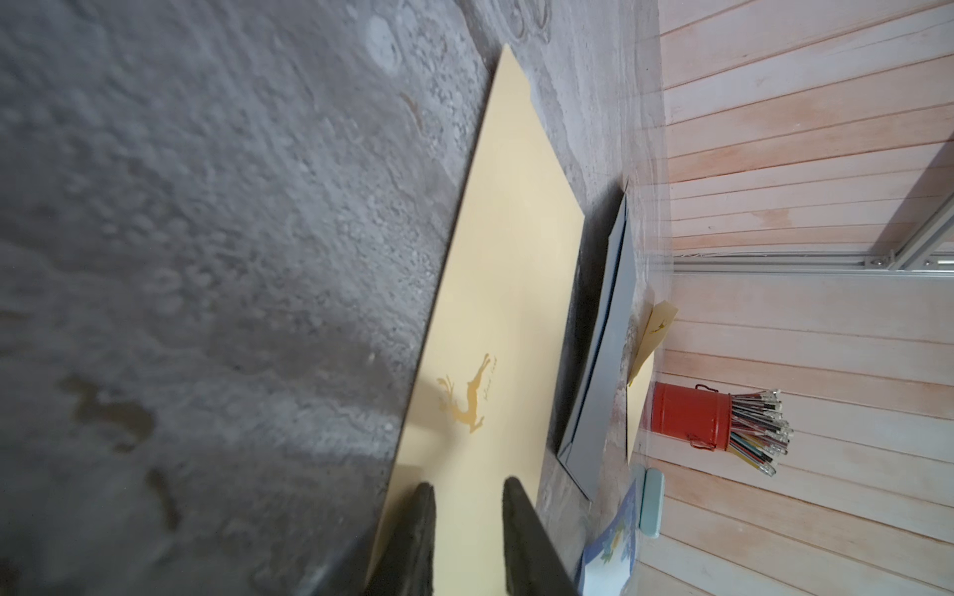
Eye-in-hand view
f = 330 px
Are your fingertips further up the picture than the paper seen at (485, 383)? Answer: No.
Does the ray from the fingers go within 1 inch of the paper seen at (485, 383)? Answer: Yes.
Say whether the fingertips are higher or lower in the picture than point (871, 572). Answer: Higher.
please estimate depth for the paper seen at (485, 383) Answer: 4.7 inches.
